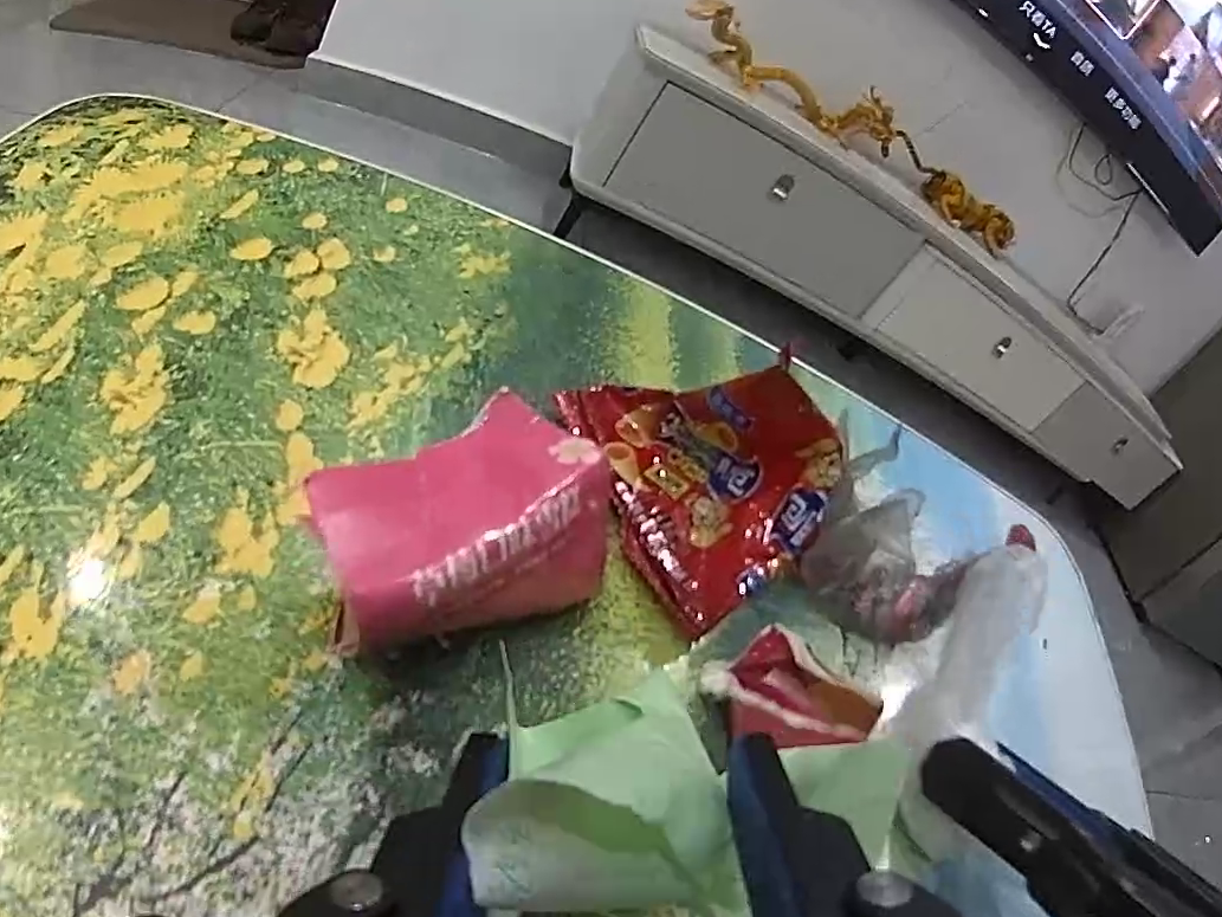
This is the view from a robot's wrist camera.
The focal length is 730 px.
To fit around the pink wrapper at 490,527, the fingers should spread 4.0 centimetres.
